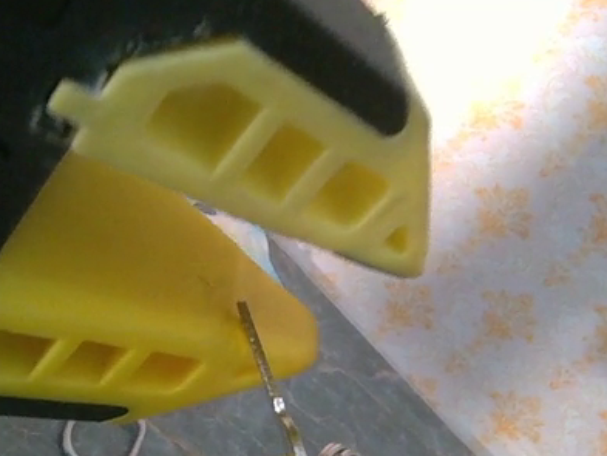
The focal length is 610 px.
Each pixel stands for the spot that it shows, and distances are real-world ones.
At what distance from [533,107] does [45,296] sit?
0.497 m

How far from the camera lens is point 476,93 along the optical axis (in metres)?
0.528

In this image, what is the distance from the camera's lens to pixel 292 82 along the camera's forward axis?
0.208 ft

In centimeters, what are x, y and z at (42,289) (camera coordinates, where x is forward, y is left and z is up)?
(8.1, 3.5, -0.8)

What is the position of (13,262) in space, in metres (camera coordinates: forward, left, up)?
(0.081, 0.039, -0.005)

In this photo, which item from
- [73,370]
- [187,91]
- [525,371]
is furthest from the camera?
[525,371]

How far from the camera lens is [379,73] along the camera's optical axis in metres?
0.067

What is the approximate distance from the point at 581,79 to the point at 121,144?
50.4cm

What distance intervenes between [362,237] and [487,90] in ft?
1.568

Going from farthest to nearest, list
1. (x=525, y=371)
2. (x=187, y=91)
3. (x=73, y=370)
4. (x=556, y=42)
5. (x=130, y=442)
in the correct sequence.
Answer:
(x=525, y=371)
(x=556, y=42)
(x=130, y=442)
(x=73, y=370)
(x=187, y=91)

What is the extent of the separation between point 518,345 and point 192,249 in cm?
48.6

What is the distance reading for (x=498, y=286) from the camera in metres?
0.537

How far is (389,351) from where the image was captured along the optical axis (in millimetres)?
581

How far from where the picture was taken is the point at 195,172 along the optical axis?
0.068 metres

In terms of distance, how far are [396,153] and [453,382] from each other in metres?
0.530

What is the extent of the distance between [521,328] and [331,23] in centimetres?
51.9

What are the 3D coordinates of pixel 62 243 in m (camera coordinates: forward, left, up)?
(0.089, 0.035, -0.002)

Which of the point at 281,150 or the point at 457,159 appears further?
the point at 457,159

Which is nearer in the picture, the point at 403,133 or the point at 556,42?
the point at 403,133

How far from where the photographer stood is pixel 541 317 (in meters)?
0.523

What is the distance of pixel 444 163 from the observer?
0.547 meters

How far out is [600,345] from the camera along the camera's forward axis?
0.504m

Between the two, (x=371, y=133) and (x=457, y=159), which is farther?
(x=457, y=159)
